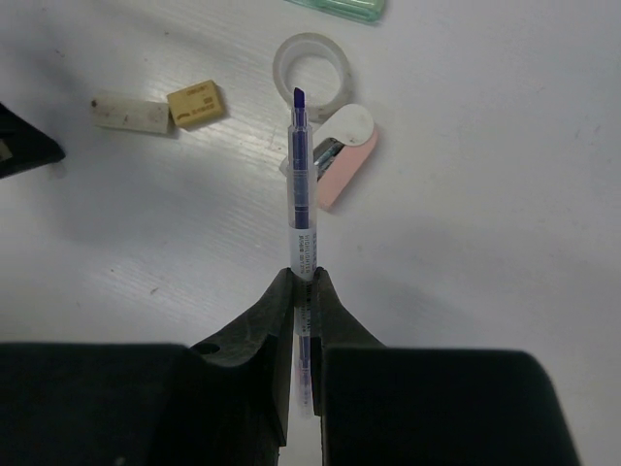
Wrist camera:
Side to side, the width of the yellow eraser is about 24 mm.
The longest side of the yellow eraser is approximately 34 mm.
